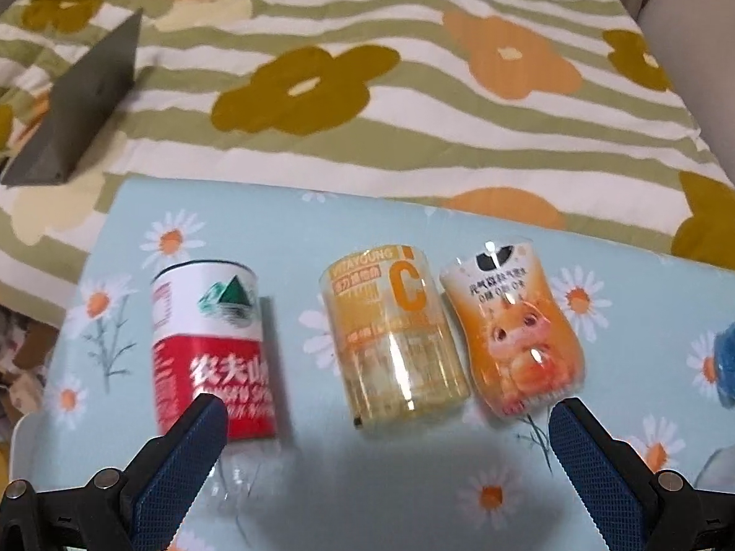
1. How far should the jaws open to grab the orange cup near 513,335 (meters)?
0.052 meters
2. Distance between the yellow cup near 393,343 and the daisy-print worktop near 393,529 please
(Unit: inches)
4.4 inches
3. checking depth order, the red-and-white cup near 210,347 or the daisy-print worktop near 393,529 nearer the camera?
the red-and-white cup
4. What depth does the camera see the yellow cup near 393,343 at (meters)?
0.166 meters
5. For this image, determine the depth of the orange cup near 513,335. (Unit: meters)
0.174 meters
